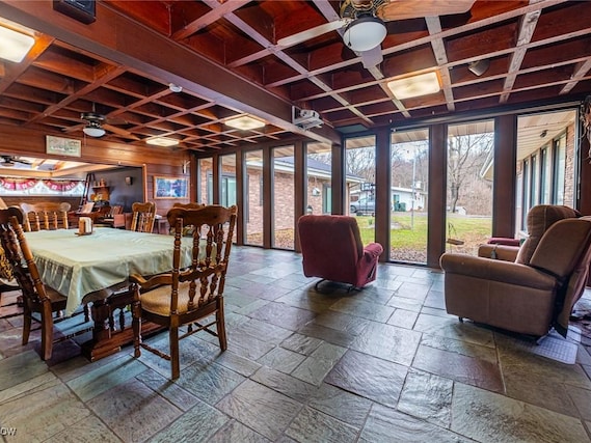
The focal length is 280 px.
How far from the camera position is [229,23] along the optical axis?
2.58 meters

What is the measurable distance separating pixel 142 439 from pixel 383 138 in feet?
17.6

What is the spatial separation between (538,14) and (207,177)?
24.9 feet

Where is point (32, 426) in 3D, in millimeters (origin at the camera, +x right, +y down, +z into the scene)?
(-1401, 1095, 1466)

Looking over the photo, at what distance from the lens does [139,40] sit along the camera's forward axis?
2201mm

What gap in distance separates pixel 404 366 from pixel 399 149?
4.32 metres

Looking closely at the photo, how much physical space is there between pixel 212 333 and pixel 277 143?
17.2 ft

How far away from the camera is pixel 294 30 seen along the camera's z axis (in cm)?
244

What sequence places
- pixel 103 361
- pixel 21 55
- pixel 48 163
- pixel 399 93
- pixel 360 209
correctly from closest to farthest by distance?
1. pixel 103 361
2. pixel 21 55
3. pixel 399 93
4. pixel 360 209
5. pixel 48 163

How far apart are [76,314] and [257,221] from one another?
17.1 ft

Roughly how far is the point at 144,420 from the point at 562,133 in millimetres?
6765

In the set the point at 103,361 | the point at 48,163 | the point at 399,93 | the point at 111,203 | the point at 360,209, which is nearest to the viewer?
the point at 103,361

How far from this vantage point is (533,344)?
2.36 metres

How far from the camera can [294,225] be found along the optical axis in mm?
6641

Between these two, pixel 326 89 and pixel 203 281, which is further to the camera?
pixel 326 89

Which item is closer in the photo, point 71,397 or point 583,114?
point 71,397

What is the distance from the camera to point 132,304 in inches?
81.7

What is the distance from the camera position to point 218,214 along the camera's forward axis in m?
1.83

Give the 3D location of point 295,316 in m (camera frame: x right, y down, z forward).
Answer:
(0.00, 0.99, 2.89)

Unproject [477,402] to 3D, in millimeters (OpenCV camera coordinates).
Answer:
(1082, 1078, 1689)

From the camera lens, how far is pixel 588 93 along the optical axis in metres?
3.84

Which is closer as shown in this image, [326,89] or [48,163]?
[326,89]

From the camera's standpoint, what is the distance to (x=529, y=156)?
21.8 feet
